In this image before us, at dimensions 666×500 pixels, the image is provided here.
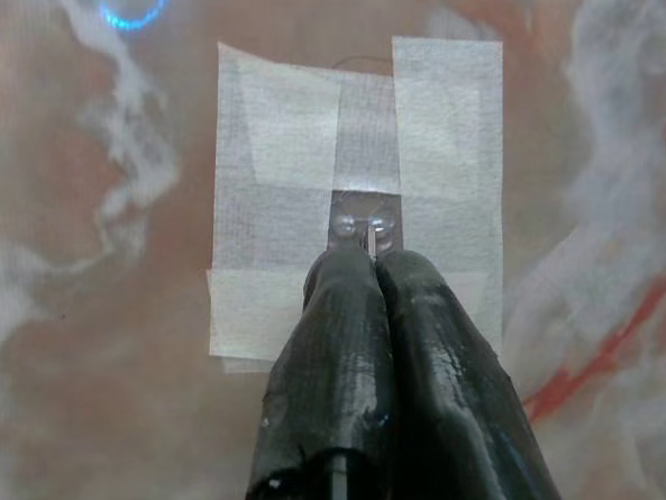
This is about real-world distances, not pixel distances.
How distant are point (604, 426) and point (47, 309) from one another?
198 millimetres

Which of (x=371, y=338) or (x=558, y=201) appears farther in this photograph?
(x=558, y=201)

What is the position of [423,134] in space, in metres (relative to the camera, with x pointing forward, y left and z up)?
(0.140, -0.028, 0.036)

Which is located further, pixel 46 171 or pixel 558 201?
pixel 558 201

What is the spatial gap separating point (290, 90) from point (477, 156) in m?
0.06

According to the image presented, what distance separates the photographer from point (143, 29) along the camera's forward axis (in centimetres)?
12.4

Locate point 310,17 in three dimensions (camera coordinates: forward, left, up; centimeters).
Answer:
(13.0, 0.7, 6.7)

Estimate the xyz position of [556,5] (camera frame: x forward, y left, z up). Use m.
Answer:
(0.141, -0.071, 0.078)

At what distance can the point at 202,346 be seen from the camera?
145 millimetres

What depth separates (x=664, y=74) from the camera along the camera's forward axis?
6.07 inches

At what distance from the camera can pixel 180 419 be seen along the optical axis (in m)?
0.15

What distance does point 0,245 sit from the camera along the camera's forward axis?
13.1 cm

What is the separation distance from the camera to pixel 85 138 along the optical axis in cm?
12.8

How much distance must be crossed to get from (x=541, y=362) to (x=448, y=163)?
7.8 centimetres

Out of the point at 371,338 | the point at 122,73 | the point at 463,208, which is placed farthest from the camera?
the point at 463,208

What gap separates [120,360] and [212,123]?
0.259ft

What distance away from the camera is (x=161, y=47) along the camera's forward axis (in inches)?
4.96

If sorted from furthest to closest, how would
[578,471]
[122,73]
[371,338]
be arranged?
1. [578,471]
2. [122,73]
3. [371,338]

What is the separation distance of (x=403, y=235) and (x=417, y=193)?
0.045ft

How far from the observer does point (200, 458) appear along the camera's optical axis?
0.15m

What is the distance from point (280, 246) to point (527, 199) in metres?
0.09

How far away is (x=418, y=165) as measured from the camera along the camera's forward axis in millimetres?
141
